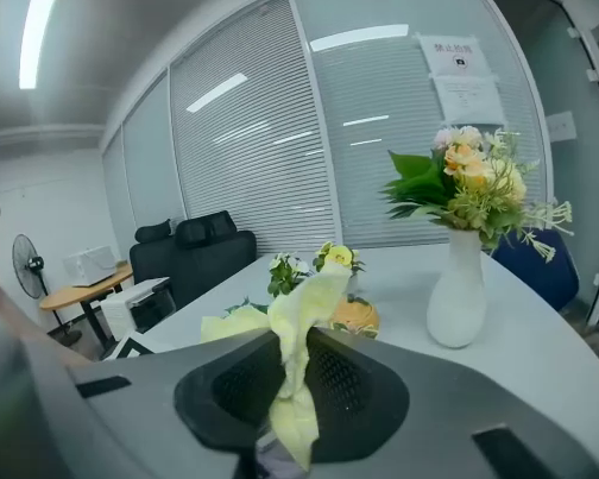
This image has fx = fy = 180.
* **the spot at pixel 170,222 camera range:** 1.400 m
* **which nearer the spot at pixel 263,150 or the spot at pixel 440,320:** The spot at pixel 440,320
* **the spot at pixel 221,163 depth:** 1.024 m
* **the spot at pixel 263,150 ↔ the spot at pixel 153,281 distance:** 1.090 m
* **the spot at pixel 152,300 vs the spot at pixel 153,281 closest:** The spot at pixel 152,300
